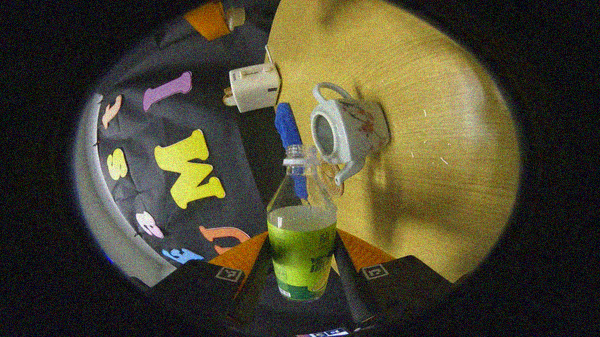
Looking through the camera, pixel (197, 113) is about 0.45 m away.
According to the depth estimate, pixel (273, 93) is 0.39 m from the camera.
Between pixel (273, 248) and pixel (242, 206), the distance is 0.54 m.
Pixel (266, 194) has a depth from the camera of 0.59 m.
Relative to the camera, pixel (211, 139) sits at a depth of 0.50 m.
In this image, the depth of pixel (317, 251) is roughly 0.09 m.
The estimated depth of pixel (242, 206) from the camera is 0.58 m.
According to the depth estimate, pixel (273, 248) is 0.10 m from the camera.
